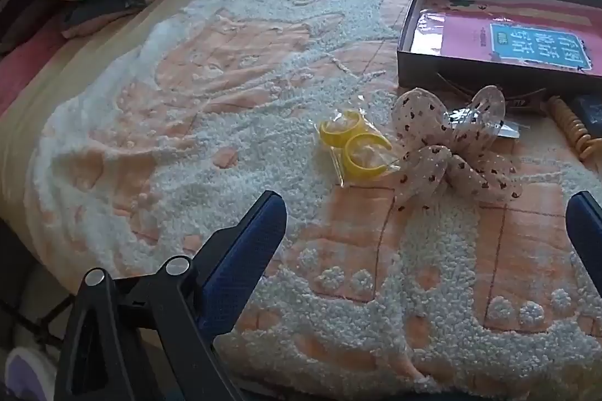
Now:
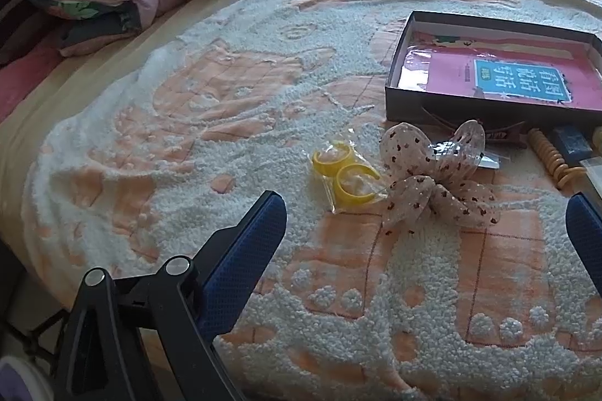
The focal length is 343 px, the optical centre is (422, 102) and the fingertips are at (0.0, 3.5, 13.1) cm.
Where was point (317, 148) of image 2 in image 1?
[325, 117]
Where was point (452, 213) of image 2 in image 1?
[470, 186]
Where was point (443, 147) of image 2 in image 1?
[460, 114]
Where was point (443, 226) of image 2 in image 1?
[460, 201]
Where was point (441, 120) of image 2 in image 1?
[457, 86]
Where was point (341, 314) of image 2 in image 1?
[350, 297]
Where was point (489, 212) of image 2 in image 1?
[510, 185]
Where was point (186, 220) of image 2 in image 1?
[187, 198]
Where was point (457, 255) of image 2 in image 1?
[474, 232]
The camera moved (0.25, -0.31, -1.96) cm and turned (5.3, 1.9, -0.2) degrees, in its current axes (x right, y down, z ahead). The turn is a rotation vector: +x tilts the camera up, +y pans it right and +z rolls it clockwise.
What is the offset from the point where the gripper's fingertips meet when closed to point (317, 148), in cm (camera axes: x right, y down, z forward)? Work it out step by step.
In image 1: (325, 117)
Lens distortion: small
Without the rotation = (325, 117) rotated by (-5.3, -1.9, 0.2) degrees = (312, 149)
Shift in x = 312 - 317 = -5 px, too small to triangulate
Depth by eye ≈ 29.7 cm
Right of the camera ≈ -9.5 cm
Down from the camera ≈ 4.1 cm
Offset = (right, down, depth) - fingertips = (-9.5, 4.1, 29.7) - (0.0, 3.5, 13.1) = (-9.5, 0.6, 16.6) cm
If I closed now, would that point be between the fingertips? no
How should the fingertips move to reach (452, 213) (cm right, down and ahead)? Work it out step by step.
In image 1: (470, 186)
Lens distortion: small
Without the rotation = (470, 186) rotated by (-5.3, -1.9, 0.2) degrees = (459, 220)
Shift in x = 459 - 452 = 7 px, too small to triangulate
Depth by eye ≈ 23.3 cm
Right of the camera ≈ 2.1 cm
Down from the camera ≈ 7.8 cm
Offset = (right, down, depth) - fingertips = (2.1, 7.8, 23.3) - (0.0, 3.5, 13.1) = (2.1, 4.3, 10.2) cm
If I closed now, would that point be between the fingertips? no
